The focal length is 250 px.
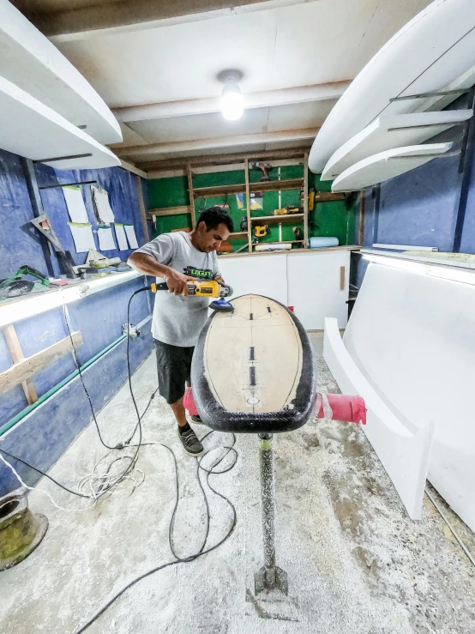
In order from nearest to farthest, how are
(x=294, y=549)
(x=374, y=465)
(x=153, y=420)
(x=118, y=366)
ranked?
(x=294, y=549), (x=374, y=465), (x=153, y=420), (x=118, y=366)

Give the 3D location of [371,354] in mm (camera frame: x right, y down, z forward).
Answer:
(1173, 330, 2205)

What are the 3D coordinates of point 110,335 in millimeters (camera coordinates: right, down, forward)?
(-1316, 186, 2607)

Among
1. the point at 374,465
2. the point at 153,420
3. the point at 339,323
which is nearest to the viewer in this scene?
the point at 374,465

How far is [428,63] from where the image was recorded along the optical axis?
137 cm

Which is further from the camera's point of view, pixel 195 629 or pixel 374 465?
pixel 374 465

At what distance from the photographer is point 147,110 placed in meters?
2.32

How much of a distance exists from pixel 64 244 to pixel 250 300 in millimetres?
1695

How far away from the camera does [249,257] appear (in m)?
3.59

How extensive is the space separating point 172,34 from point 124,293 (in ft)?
7.37

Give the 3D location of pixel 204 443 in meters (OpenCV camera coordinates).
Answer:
(-0.24, 0.93, 1.86)

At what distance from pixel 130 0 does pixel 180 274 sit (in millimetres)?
1437

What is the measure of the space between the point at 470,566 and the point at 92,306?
292 cm

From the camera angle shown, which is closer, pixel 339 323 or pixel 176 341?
pixel 176 341

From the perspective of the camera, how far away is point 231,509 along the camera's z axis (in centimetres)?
137

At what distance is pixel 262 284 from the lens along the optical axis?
12.0 feet

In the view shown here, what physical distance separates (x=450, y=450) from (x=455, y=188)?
6.00 ft

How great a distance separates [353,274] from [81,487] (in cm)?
396

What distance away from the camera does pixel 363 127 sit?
2102 mm

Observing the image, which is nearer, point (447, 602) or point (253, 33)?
point (447, 602)

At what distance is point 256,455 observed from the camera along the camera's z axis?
171 cm

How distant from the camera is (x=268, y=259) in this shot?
141 inches

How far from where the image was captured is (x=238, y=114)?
7.11ft
